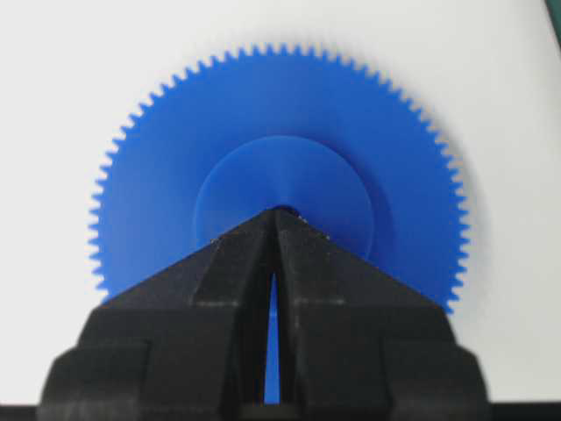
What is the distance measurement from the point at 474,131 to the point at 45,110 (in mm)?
120

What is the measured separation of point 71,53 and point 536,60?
0.130 m

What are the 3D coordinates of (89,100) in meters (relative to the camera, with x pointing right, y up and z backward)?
(-0.052, 0.033, -0.158)

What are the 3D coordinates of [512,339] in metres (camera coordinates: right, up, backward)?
(0.067, -0.034, -0.162)

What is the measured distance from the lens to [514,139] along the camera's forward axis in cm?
16.1

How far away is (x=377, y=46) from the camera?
0.158 m

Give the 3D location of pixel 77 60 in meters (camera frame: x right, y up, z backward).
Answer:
(-0.055, 0.044, -0.157)

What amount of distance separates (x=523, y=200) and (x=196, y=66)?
0.100m

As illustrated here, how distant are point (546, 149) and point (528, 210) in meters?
0.018

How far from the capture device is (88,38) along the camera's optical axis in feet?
0.513

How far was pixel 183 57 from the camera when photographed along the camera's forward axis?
158 millimetres

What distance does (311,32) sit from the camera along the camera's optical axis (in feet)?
0.518

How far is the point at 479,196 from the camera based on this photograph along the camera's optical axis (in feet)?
0.528

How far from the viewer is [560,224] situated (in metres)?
0.162

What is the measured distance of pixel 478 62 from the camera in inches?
6.26

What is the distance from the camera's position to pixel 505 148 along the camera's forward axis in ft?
0.528

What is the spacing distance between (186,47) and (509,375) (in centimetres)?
12.9
